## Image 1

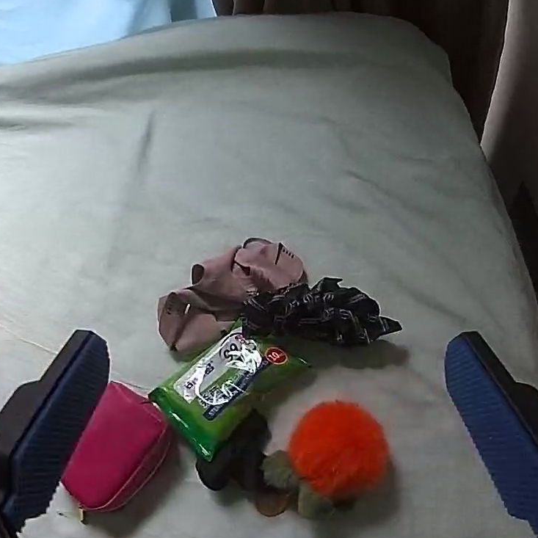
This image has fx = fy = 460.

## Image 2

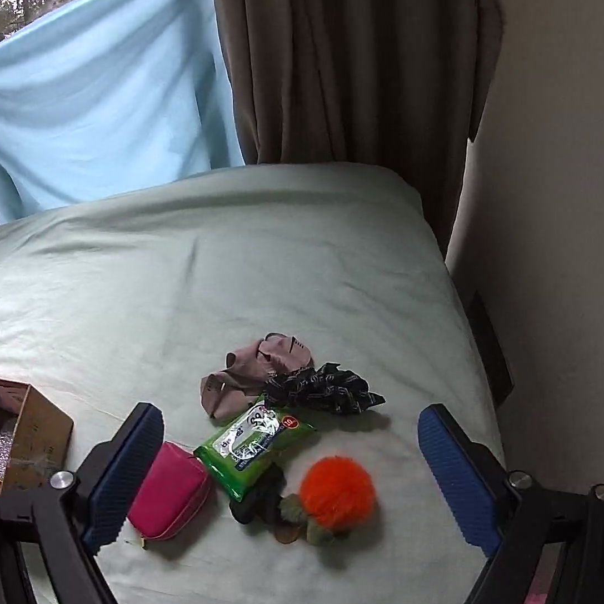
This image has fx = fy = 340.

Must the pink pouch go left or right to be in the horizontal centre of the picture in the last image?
right

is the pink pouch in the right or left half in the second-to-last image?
left

